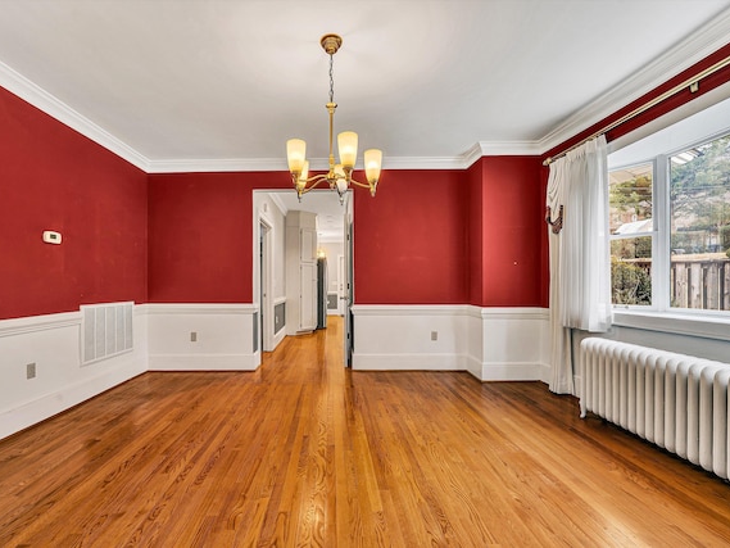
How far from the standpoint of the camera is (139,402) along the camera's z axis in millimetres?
3432

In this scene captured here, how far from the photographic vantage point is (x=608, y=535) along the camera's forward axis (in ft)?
5.49

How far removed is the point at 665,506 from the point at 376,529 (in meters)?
1.50

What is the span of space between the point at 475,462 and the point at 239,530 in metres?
1.45

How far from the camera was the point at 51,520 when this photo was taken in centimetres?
173

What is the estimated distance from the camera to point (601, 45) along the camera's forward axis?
95.2 inches

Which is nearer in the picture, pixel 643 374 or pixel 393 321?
pixel 643 374

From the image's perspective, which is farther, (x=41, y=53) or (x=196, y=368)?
(x=196, y=368)

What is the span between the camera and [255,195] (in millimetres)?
4729

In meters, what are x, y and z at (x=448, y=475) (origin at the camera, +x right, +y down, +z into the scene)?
(0.50, 1.21, 2.17)

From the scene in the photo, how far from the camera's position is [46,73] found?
2.66m

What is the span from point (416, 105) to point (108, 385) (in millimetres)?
4202

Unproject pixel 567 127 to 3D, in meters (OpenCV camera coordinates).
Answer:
(2.03, -1.47, 3.67)

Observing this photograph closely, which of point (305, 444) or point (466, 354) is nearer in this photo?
point (305, 444)

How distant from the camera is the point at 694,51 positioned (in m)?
2.43

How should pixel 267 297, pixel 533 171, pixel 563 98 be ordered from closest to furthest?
pixel 563 98 < pixel 533 171 < pixel 267 297

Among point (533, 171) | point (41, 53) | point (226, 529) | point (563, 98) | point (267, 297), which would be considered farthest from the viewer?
point (267, 297)

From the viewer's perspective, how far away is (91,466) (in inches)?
88.1

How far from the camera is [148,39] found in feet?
7.44

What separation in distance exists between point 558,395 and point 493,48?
3.21 metres

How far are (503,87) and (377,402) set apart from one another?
297cm

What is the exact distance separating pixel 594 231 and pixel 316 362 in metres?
3.76

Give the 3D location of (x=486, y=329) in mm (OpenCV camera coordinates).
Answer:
(1405, 637, 4202)
